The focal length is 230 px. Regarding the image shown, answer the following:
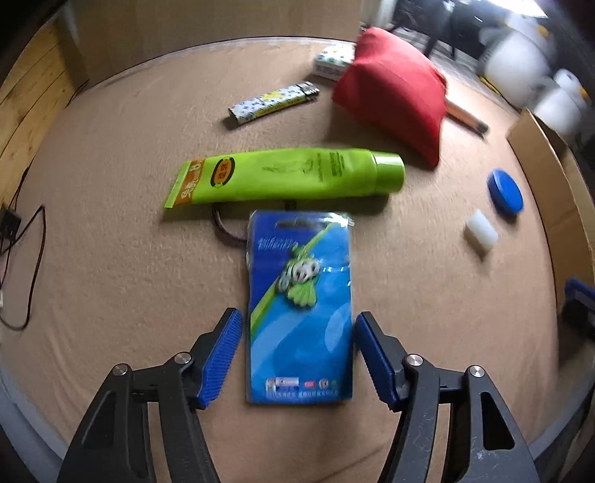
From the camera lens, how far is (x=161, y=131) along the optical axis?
0.695 feet

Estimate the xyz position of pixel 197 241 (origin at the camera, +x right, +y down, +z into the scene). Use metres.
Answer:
(-0.078, -0.003, 0.165)

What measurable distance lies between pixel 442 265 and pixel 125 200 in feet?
0.969

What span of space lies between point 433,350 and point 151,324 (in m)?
0.216

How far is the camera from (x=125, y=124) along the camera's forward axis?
0.734 feet

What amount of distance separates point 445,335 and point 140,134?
0.382 meters

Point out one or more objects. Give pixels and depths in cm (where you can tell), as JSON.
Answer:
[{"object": "green tube", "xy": [290, 172]}, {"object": "tabletop", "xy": [111, 260], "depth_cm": 16.0}, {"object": "flat blue packet", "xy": [301, 308]}]

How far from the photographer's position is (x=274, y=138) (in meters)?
0.198

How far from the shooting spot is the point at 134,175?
19.0 centimetres

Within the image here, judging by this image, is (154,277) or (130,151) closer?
(154,277)

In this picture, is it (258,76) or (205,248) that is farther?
(258,76)

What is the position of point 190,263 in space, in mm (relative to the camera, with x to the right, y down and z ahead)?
(-81, 14, 160)

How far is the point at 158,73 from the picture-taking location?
0.907 ft

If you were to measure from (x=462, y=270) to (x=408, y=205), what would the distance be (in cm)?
7.2

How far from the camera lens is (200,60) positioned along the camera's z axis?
0.921ft

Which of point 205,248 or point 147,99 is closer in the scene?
point 205,248

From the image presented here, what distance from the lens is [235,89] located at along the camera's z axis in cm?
23.5

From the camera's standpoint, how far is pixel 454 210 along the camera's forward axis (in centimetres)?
16.8
